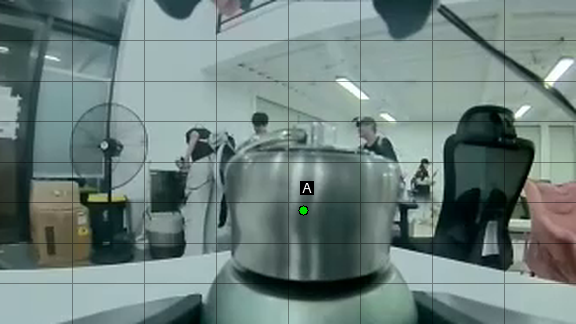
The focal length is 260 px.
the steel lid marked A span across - 5 cm
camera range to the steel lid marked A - 7 cm
